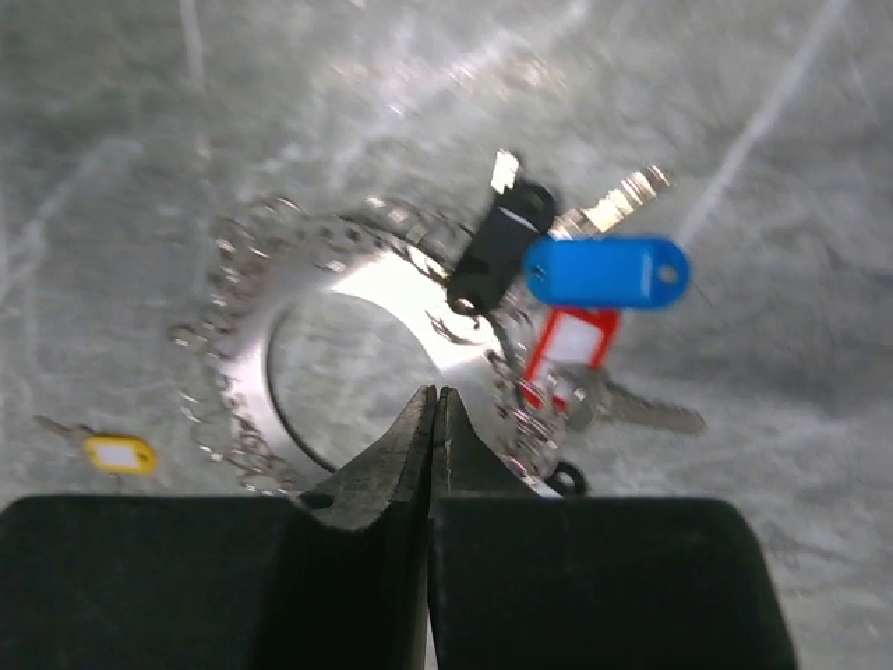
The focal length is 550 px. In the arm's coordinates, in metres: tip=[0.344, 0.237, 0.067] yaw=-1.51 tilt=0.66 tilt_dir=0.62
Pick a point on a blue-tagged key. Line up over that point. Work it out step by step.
Blue-tagged key: pixel (621, 272)
Going straight down, the gripper lands at: (499, 341)
Error right in the picture ≈ 0.040 m
Error up in the picture ≈ 0.029 m
Picture right, in the arm's axes = (cos(yaw), sin(yaw)) = (cos(-1.51), sin(-1.51)) = (0.061, -0.998)
Picture up, in the arm's axes = (-sin(yaw), cos(yaw)) = (0.998, 0.061)
Move = error right × picture right + error up × picture up = 0.040 × (0.061, -0.998) + 0.029 × (0.998, 0.061) = (0.031, -0.038) m
New position = tip + move = (0.344, 0.237) + (0.031, -0.038) = (0.375, 0.199) m
Distance to move = √(0.031² + (-0.038)²) = 0.049 m
Lined up to begin with (within 0.02 m)? 0.049 ≥ 0.02, so no
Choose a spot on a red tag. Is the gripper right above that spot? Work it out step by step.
Red tag: pixel (578, 335)
Going straight down, the gripper lands at: (499, 341)
Error right in the picture ≈ 0.027 m
Error up in the picture ≈ 0.005 m
Picture right, in the arm's axes = (cos(yaw), sin(yaw)) = (cos(-1.51), sin(-1.51)) = (0.061, -0.998)
Picture up, in the arm's axes = (-sin(yaw), cos(yaw)) = (0.998, 0.061)
Move = error right × picture right + error up × picture up = 0.027 × (0.061, -0.998) + 0.005 × (0.998, 0.061) = (0.007, -0.027) m
New position = tip + move = (0.344, 0.237) + (0.007, -0.027) = (0.351, 0.210) m
Distance to move = √(0.007² + (-0.027)²) = 0.028 m
Lined up (within 0.02 m)? 0.028 ≥ 0.02, so no
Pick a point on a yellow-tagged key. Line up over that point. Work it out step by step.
Yellow-tagged key: pixel (116, 454)
Going straight down, the gripper lands at: (499, 341)
Error right in the picture ≈ -0.215 m
Error up in the picture ≈ -0.092 m
Picture right, in the arm's axes = (cos(yaw), sin(yaw)) = (cos(-1.51), sin(-1.51)) = (0.061, -0.998)
Picture up, in the arm's axes = (-sin(yaw), cos(yaw)) = (0.998, 0.061)
Move = error right × picture right + error up × picture up = -0.215 × (0.061, -0.998) + (-0.092) × (0.998, 0.061) = (-0.105, 0.209) m
New position = tip + move = (0.344, 0.237) + (-0.105, 0.209) = (0.239, 0.446) m
Distance to move = √((-0.105)² + 0.209²) = 0.234 m
Lined up to begin with (within 0.02 m)? 0.234 ≥ 0.02, so no
